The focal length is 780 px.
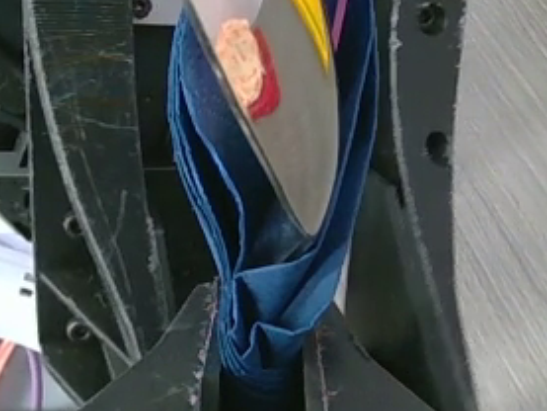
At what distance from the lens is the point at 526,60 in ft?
1.98

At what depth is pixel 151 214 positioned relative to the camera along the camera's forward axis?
17.4cm

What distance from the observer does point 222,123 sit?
112mm

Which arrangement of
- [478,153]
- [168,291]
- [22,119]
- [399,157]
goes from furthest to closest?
[478,153]
[22,119]
[399,157]
[168,291]

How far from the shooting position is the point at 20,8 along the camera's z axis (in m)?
0.24

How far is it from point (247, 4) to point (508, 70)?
21.67 inches

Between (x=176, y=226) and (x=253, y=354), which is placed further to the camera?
(x=176, y=226)

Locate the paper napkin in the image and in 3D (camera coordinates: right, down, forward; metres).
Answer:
(243, 261), at (-0.004, 0.009, 0.117)

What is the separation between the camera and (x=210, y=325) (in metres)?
0.12

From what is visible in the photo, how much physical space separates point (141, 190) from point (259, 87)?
72 millimetres

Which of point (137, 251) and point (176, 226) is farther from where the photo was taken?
point (176, 226)

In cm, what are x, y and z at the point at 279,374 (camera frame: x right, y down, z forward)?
(0.1, 2.5, 11.5)

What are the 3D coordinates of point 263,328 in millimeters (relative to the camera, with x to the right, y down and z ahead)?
(-1, 18, 114)

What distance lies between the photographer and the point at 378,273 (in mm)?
188

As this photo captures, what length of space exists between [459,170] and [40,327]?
44.6 cm

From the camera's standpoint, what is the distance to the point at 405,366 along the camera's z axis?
0.18 meters

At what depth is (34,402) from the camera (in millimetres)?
819

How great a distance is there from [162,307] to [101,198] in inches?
1.05
